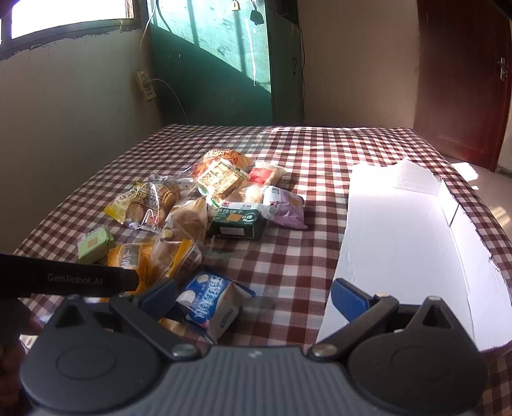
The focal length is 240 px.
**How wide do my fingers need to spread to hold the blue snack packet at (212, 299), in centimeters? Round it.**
5

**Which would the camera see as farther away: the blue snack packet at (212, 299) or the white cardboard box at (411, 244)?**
white cardboard box

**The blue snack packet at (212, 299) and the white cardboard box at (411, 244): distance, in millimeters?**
235

